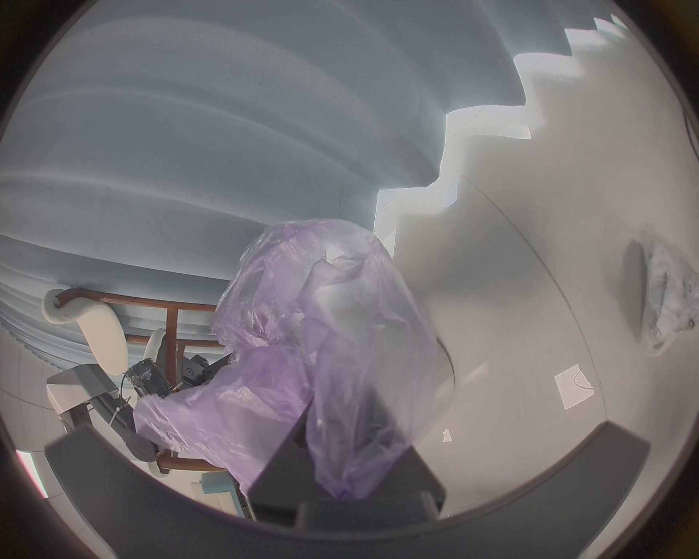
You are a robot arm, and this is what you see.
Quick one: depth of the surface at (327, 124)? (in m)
0.188 meters
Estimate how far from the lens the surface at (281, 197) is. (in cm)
23.3 centimeters
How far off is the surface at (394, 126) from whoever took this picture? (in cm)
17.8 centimeters
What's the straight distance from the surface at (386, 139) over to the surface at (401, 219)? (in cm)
16.9 centimeters
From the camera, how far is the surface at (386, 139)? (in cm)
19.5 centimeters
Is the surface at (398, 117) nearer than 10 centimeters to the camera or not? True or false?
false
